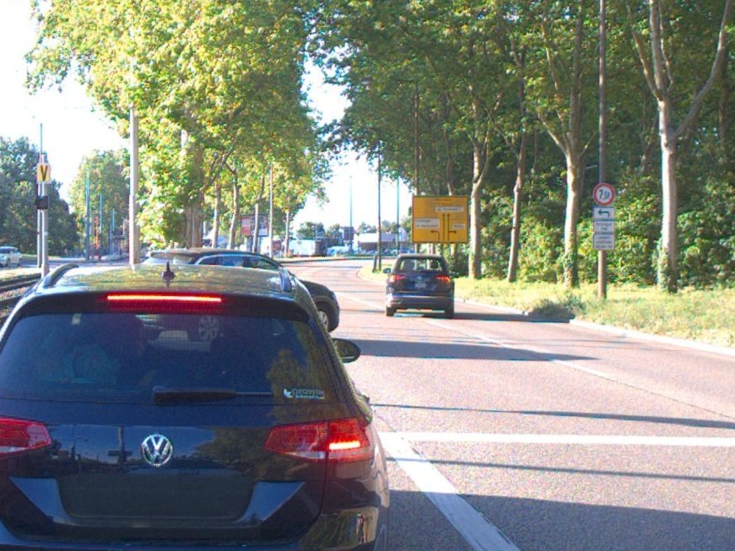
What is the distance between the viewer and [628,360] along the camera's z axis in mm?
21741

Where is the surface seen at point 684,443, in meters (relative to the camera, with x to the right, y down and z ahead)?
(2.65, 1.35, 11.86)

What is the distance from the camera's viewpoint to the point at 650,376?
731 inches

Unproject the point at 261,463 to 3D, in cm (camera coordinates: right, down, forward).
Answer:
(-37, 62, 469)

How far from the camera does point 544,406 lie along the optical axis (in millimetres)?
14514

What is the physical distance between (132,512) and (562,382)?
13.0 m

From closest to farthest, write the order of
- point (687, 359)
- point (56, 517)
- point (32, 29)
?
point (56, 517) → point (687, 359) → point (32, 29)

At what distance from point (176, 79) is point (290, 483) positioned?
37653 millimetres

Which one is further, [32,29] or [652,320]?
[32,29]

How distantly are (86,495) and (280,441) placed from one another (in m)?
0.70

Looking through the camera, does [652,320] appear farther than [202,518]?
Yes

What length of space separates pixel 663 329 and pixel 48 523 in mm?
25036

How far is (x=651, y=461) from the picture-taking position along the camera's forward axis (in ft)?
35.1

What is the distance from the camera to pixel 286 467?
4707mm

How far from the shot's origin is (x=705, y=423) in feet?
44.1

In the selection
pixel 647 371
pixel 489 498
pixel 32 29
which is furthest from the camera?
pixel 32 29

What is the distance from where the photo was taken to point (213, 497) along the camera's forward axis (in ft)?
15.5

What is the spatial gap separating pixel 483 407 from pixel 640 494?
197 inches

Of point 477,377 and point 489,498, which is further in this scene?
point 477,377

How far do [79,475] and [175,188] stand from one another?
119 feet

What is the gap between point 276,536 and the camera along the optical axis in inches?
186

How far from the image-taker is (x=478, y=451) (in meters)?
10.9

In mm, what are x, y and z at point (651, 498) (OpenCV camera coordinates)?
(1838, 1382, 9136)
